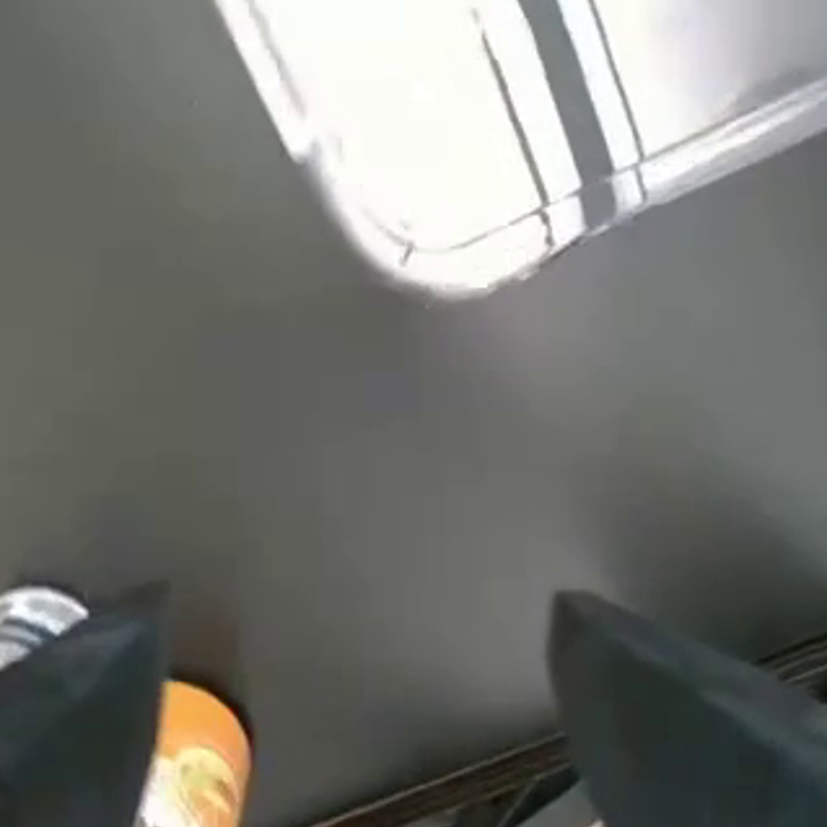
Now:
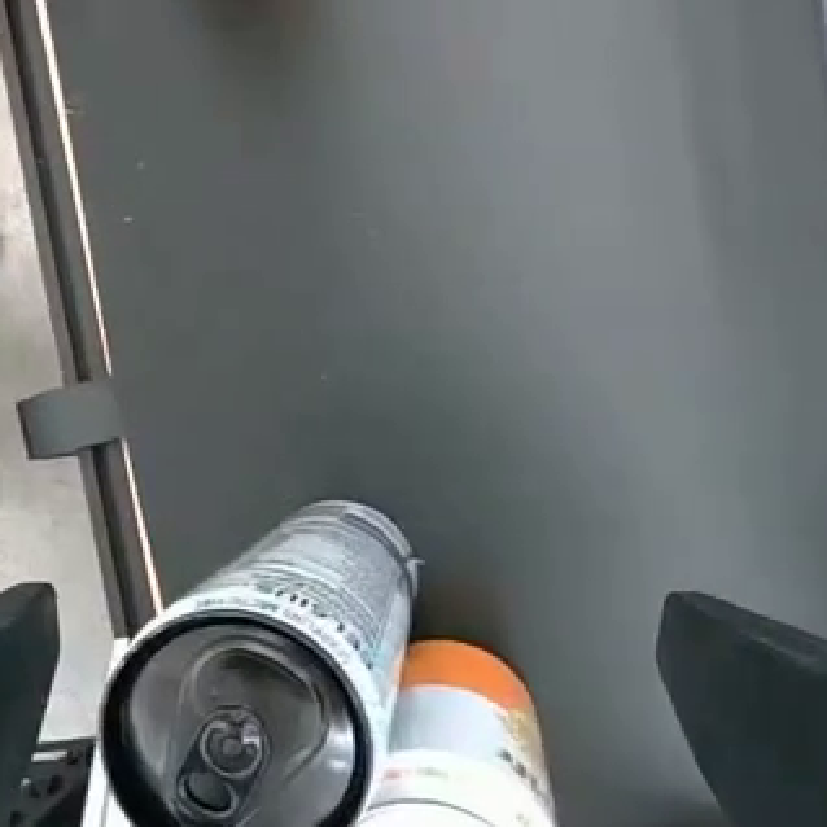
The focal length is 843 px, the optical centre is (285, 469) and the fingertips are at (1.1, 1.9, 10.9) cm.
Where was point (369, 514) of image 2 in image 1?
[35, 604]
